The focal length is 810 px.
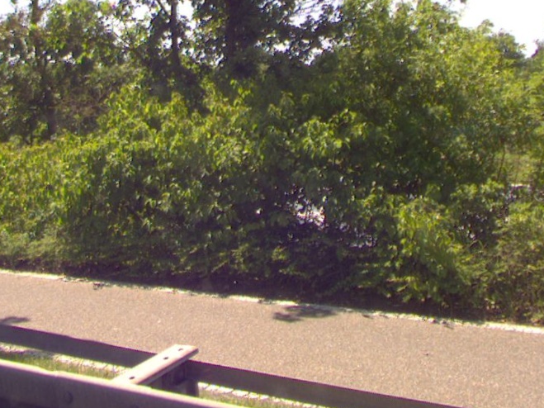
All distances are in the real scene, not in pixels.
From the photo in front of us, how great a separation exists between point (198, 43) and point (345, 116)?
11.9 ft

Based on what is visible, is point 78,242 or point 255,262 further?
point 78,242

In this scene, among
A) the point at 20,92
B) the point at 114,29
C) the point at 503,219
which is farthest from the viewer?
the point at 20,92

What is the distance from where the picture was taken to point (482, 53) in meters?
7.89

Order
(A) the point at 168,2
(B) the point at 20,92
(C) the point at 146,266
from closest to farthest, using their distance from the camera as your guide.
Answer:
(C) the point at 146,266
(A) the point at 168,2
(B) the point at 20,92

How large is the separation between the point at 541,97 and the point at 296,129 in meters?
1.82

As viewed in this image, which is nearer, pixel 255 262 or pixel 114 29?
pixel 255 262

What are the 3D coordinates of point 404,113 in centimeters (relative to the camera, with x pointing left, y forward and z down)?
(-102, 663, -70)

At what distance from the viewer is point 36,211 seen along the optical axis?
778cm

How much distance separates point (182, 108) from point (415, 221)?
241 cm

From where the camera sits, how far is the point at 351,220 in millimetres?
6188

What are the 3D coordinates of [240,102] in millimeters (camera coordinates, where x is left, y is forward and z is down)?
(303, 7714, -928)

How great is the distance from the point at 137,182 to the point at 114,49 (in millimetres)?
3296

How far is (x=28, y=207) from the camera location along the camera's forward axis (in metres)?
8.10

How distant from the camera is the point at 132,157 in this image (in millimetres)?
7127

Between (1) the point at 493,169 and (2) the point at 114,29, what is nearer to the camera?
(1) the point at 493,169

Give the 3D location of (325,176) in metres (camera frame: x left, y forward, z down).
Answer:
(-0.39, 6.35, -0.21)

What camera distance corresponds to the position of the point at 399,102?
6702 mm

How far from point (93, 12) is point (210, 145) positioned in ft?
11.7

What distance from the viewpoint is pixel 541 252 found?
572 cm

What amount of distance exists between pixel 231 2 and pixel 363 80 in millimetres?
2659

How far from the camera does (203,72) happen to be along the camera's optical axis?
9870 millimetres

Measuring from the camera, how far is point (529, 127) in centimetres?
655
